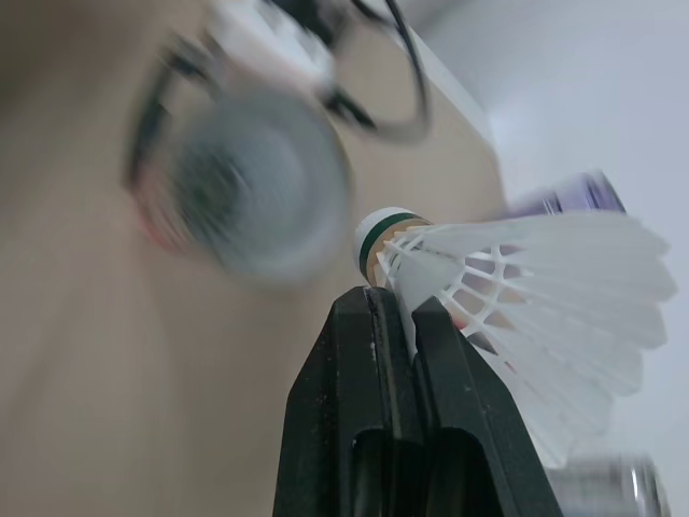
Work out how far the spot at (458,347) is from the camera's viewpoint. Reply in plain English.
Depth: 2.7 inches.

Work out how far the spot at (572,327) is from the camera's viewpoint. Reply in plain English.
Depth: 4.3 inches.

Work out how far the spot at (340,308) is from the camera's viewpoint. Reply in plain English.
Depth: 2.9 inches.

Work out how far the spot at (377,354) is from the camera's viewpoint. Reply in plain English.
Depth: 2.6 inches.

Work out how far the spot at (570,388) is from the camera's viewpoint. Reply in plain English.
Depth: 4.3 inches.

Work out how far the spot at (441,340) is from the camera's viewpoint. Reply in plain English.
Depth: 2.7 inches.

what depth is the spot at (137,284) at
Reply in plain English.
It's about 9.5 inches away.

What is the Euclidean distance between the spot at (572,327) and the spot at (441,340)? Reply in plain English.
The distance is about 2.3 inches.

